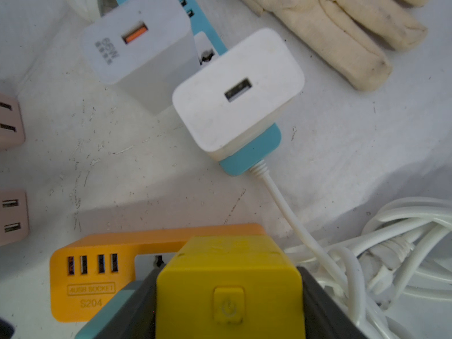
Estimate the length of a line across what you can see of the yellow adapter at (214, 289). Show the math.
True span ~ 5.8 cm
Edge pixels: (156, 289), (302, 289)
Apparent span = 302 - 156 = 146 px
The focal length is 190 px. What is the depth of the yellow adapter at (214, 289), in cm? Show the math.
Distance from the camera = focal length * true span / apparent span = 190 * 5.8 / 146 = 7.5 cm
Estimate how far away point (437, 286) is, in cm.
15.5
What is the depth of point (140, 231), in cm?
16.7
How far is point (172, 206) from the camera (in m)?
0.169
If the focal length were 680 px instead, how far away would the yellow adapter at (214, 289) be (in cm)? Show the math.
Distance from the camera = focal length * true span / apparent span = 680 * 5.8 / 146 = 27.0 cm
